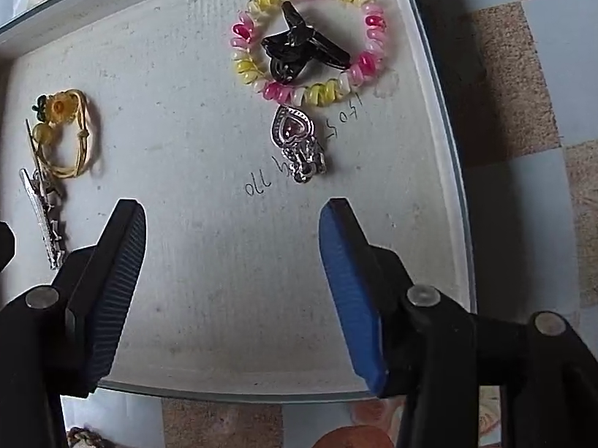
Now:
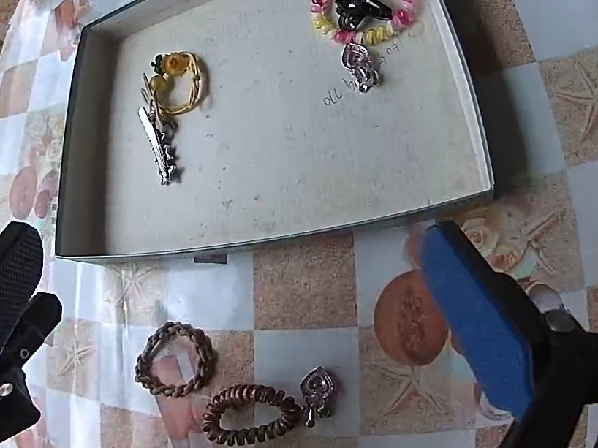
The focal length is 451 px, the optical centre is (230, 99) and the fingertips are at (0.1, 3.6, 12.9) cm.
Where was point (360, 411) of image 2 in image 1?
out of view
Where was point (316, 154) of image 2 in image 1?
[235, 263]
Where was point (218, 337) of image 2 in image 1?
out of view
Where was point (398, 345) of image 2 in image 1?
out of view
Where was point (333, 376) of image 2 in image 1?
out of view
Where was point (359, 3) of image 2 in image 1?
[300, 42]
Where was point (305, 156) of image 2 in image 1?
[220, 263]
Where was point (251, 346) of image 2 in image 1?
out of view
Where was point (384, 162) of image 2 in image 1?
[325, 288]
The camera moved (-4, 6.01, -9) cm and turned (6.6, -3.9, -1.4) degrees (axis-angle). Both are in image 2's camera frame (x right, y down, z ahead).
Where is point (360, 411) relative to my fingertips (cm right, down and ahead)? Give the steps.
Match in image 1: out of view, so can't triangulate
Depth by eye ~ 19.4 cm
Right of the camera ~ 7.0 cm
Down from the camera ~ 16.9 cm
Offset = (right, down, depth) - fingertips = (7.0, 16.9, 19.4) - (0.1, 3.6, 12.9) = (6.9, 13.3, 6.5) cm
Between the fingers? no
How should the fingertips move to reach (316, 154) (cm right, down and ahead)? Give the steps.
Match in image 1: (235, 263)
Lens distortion: small
Without the rotation = (235, 263) rotated by (-6.6, 3.9, 1.4) degrees = (262, 326)
Parallax in y = 326 - 154 = 172 px
Pixels from centre = 326 - 99 = 227 px
Depth = (focal length * move down - pixels from centre * move ahead) / parallax = (451 * 6.01 - 227 * (-9)) / 172 = (2710.51 - (-2043)) / 172 = 4753.51 / 172 = 27.6 cm
Right of the camera = (x - centre x) * depth / focal length = (316 - 230) * 27.6 / 451 = 5.3 cm
Down from the camera = (y - centre y) * depth / focal length = (154 - 99) * 27.6 / 451 = 3.4 cm
Offset = (right, down, depth) - fingertips = (5.3, 3.4, 27.6) - (0.1, 3.6, 12.9) = (5.2, -0.2, 14.7) cm
Between the fingers? no
